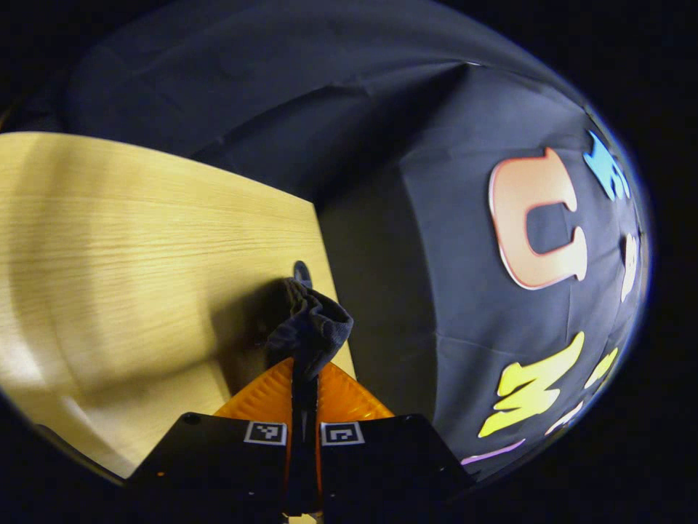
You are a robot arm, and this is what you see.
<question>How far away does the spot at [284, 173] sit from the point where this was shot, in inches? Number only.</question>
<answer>18.8</answer>
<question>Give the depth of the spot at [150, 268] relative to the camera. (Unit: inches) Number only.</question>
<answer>4.8</answer>
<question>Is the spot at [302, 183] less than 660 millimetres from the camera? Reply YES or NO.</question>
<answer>YES</answer>
